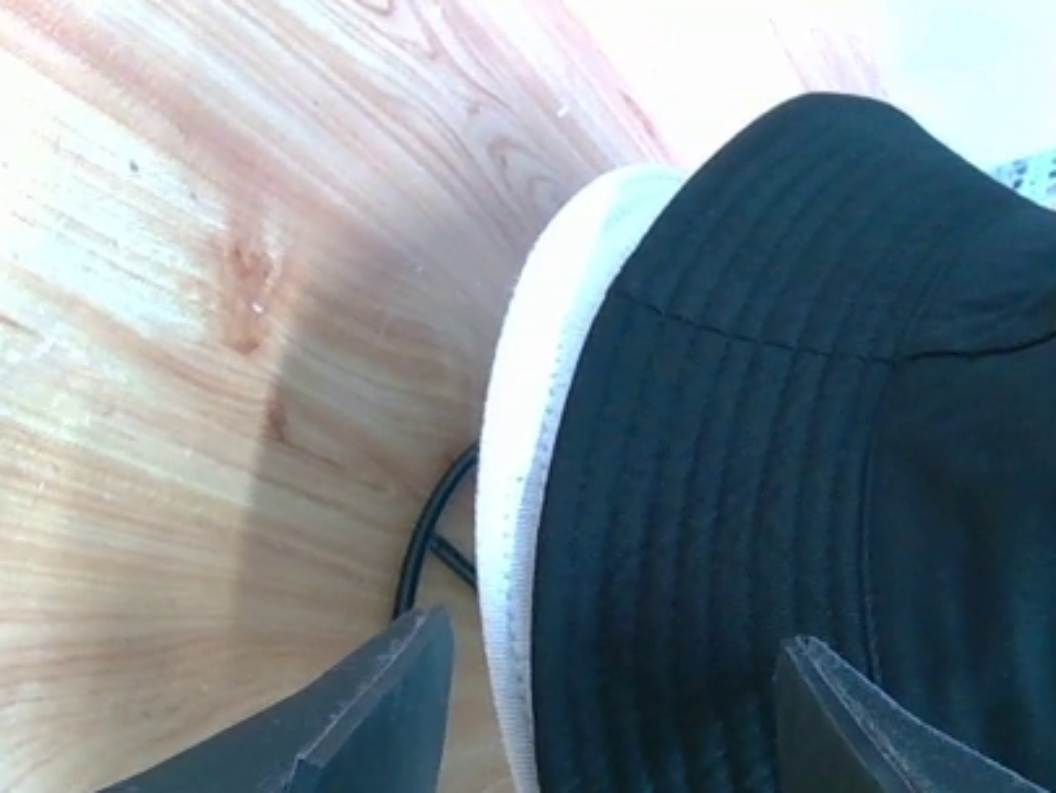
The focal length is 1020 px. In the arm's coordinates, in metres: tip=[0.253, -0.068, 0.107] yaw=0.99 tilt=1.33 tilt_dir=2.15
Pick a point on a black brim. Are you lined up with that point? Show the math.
Black brim: at (700, 536)
Spot straight below the gripper: (163, 662)
Gap right in the image: about 0.025 m
Gap up in the image: about 0.021 m
Image right, in the arm's axes = (cos(yaw), sin(yaw)) = (cos(0.99), sin(0.99)) = (0.549, 0.836)
Image up, in the arm's axes = (-sin(yaw), cos(yaw)) = (-0.836, 0.549)
Move = gap right * image right + gap up * image up = 0.025 * (0.549, 0.836) + 0.021 * (-0.836, 0.549) = (-0.004, 0.032) m
Target = tip + move = (0.253, -0.068) + (-0.004, 0.032) = (0.249, -0.036) m
Distance to move = sqrt((-0.004)^2 + 0.032^2) = 0.032 m
Lined up (within 0.02 m)? 0.032 >= 0.02, so no
